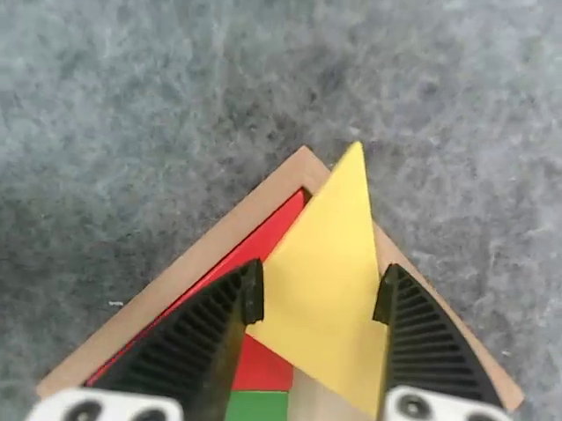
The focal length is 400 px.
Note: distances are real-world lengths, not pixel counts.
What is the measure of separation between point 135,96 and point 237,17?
45mm

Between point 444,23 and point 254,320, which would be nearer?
point 254,320

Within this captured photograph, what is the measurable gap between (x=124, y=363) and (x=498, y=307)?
13.5 centimetres

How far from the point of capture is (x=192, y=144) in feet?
0.460

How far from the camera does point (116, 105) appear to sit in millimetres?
137

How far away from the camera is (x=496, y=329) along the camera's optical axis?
155 mm

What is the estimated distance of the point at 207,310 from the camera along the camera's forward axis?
10.4cm

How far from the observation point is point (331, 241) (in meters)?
0.133

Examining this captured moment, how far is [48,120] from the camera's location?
135 mm

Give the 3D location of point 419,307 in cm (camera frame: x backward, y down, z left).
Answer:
(-10.7, 2.6, -3.7)

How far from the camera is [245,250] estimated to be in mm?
137

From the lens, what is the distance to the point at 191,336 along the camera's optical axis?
95mm

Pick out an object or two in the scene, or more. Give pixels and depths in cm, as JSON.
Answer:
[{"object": "yellow triangle", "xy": [330, 255], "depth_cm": 13.1}, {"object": "square wooden tray", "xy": [207, 255], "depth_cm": 13.8}]

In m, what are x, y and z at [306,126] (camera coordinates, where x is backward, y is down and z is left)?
(-0.143, -0.030, -0.009)

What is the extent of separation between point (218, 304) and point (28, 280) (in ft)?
0.253

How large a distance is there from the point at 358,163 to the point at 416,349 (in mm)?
66

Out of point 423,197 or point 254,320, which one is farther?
point 423,197
